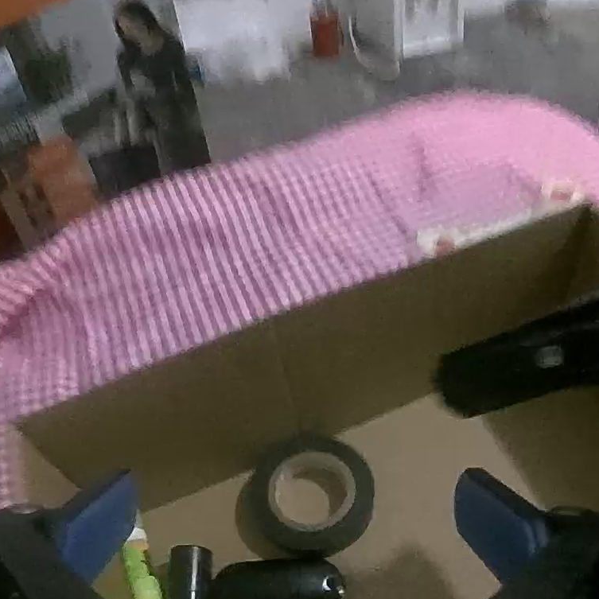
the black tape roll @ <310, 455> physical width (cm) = 7
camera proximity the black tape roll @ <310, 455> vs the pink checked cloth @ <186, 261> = black tape roll
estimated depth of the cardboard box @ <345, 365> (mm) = 309
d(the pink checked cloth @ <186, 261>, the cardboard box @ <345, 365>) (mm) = 198
